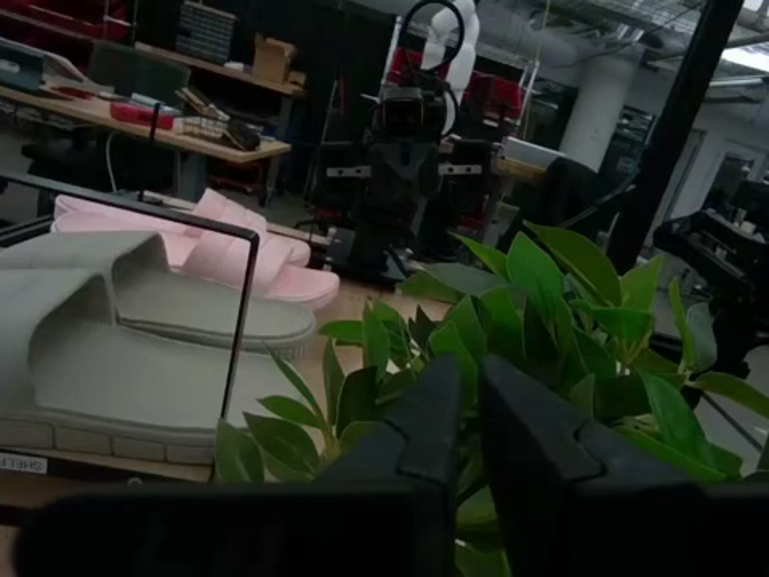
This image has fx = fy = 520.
The gap between the jaw tips and the grey slides at x=50, y=335 is about 0.28 metres.
